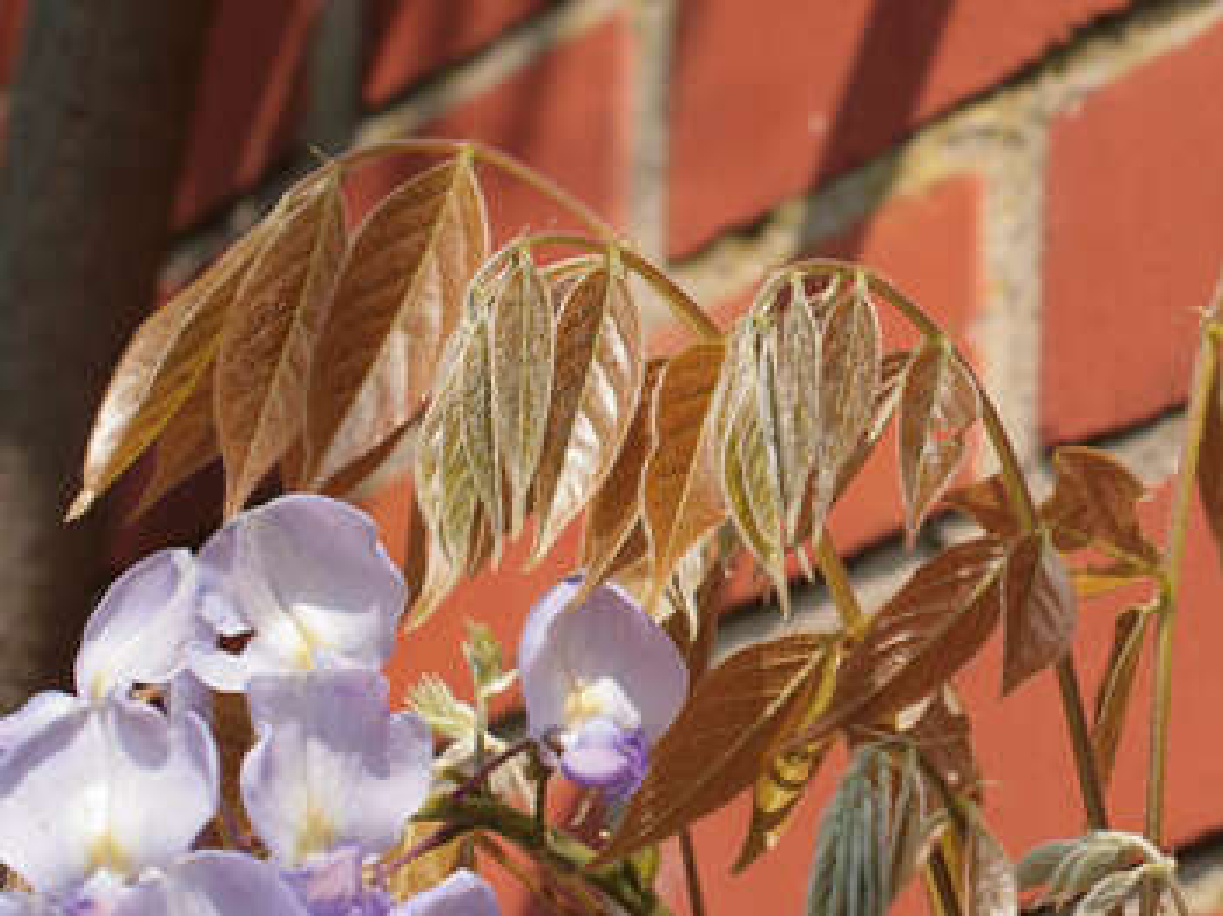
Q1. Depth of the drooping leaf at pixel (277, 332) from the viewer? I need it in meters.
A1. 0.501 m

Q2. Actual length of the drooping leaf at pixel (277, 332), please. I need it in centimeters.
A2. 4.0 cm

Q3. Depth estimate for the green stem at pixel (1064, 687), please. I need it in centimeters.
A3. 51.2 cm

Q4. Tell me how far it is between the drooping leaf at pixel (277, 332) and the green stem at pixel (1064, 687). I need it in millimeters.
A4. 96 mm

